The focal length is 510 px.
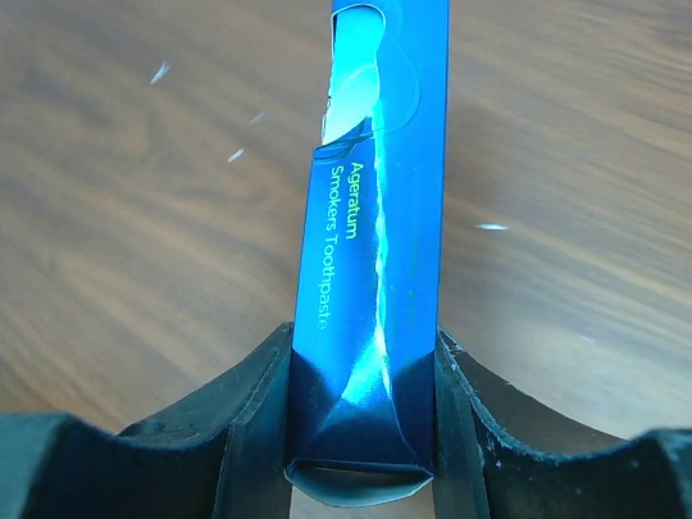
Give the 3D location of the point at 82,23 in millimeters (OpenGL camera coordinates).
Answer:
(-184, 165, -362)

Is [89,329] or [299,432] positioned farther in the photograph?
[89,329]

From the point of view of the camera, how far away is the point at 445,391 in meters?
0.098

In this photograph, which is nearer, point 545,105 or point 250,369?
point 250,369

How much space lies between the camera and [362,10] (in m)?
0.150

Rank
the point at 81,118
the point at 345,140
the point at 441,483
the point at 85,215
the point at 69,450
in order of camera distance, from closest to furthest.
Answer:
the point at 69,450 < the point at 441,483 < the point at 345,140 < the point at 85,215 < the point at 81,118

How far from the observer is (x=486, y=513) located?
0.061m

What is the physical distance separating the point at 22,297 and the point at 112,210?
74 mm

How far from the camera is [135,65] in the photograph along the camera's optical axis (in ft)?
1.105

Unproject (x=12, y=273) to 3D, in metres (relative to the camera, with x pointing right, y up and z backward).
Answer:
(-0.202, -0.009, -0.311)

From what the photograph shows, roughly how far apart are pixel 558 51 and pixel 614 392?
17.7 centimetres

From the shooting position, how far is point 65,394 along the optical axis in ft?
0.909

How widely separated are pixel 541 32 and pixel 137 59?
252 mm

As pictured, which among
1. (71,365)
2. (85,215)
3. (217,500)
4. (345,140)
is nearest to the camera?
(217,500)

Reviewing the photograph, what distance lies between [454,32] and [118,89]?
0.216 meters

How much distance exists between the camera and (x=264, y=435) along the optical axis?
87mm

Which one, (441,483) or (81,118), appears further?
(81,118)

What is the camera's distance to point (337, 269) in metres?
0.125

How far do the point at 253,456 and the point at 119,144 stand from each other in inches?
11.53

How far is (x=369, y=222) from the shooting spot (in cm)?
12.7

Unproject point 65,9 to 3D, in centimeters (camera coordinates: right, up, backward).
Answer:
(-20.0, 17.9, -37.0)

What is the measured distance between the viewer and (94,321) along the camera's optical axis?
0.940ft

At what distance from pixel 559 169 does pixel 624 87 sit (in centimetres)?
5.6
